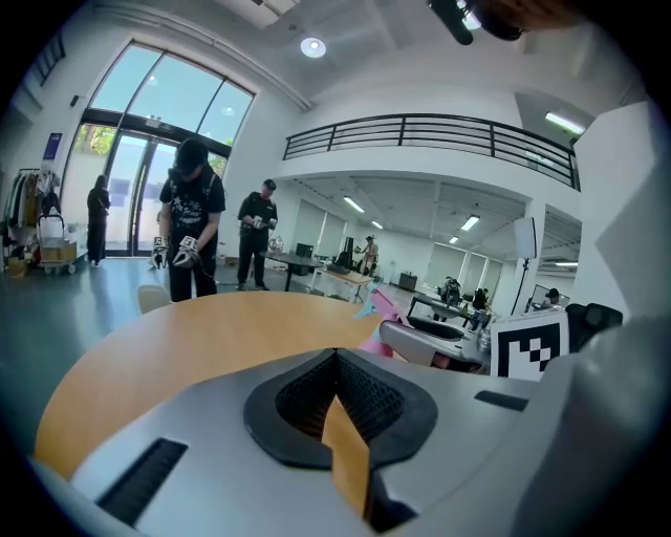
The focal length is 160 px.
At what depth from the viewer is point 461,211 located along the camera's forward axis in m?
2.42

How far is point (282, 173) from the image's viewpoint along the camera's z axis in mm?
2861

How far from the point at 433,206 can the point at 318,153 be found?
7.620ft

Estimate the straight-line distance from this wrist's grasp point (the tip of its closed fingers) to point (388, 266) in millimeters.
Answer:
5340

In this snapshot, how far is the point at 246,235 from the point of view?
6.031 feet

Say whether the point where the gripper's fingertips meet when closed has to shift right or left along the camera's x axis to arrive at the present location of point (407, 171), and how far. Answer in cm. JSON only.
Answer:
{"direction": "right", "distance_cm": 89.2}

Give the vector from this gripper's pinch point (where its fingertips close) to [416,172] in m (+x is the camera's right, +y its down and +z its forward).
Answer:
(0.990, -1.267, 1.526)

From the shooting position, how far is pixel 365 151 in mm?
1944

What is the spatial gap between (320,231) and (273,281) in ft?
8.36

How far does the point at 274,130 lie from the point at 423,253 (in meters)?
4.96

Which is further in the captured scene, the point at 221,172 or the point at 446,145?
the point at 221,172

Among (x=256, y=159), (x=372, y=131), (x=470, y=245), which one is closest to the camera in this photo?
(x=372, y=131)

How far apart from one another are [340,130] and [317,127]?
2.379 ft

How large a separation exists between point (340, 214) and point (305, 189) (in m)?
1.40

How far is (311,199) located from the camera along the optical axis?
4.10m

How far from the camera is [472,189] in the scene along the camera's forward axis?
166.3cm

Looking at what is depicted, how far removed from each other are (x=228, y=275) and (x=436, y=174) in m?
3.28

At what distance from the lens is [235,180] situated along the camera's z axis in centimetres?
246.1

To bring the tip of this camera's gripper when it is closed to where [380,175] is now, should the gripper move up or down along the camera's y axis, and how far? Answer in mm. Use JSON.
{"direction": "up", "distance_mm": 1412}

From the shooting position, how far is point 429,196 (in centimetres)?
243.3

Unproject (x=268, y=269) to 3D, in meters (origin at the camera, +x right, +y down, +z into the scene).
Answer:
(-1.513, -0.047, 3.442)

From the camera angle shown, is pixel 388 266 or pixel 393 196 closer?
pixel 393 196

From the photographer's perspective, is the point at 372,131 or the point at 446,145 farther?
the point at 372,131

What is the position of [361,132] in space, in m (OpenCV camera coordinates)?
(0.421, -2.268, 2.086)

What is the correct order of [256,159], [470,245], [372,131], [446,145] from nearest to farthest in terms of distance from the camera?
[446,145] → [372,131] → [256,159] → [470,245]

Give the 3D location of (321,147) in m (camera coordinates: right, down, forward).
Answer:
(-0.256, -2.257, 2.447)

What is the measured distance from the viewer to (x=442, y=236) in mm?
4195
